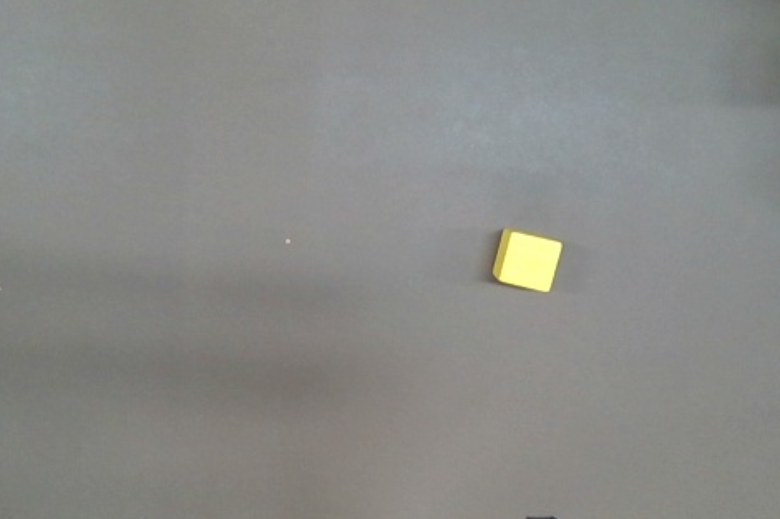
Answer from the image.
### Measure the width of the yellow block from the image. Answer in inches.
2.2 inches

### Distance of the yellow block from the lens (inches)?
24.2 inches

